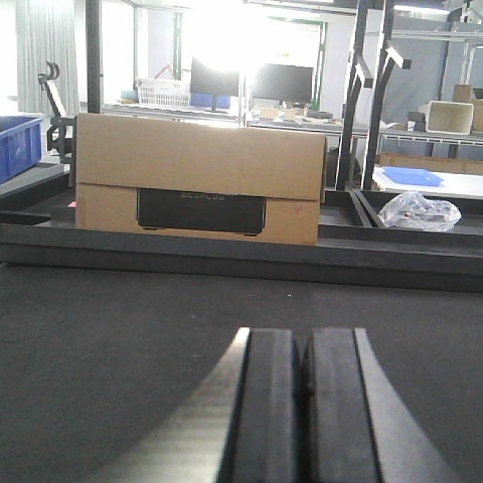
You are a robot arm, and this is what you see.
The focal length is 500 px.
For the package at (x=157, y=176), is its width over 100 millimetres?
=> Yes
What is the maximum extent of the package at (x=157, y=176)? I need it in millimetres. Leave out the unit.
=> 470
